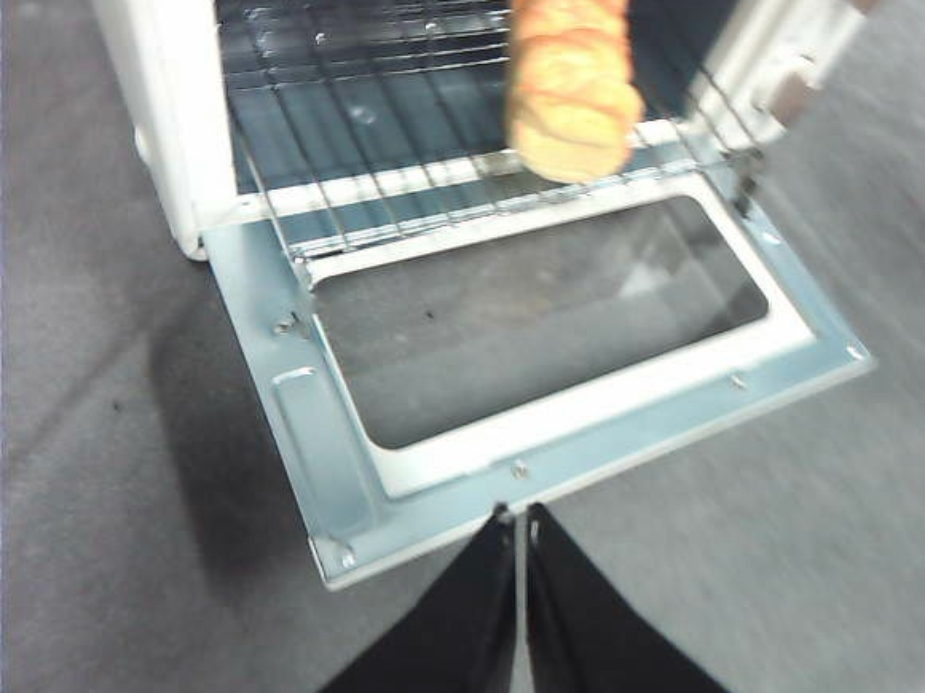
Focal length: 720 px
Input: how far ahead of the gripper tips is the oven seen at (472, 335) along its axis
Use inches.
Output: 9.3
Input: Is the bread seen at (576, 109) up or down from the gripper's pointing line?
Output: up
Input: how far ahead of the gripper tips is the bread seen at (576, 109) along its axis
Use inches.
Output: 8.9
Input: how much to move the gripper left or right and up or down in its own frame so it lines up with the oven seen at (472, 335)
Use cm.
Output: left 2.5, down 5.0
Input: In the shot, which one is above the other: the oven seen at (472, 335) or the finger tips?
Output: the oven seen at (472, 335)
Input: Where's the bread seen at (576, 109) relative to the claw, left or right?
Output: right
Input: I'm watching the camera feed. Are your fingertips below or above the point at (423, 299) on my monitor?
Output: below
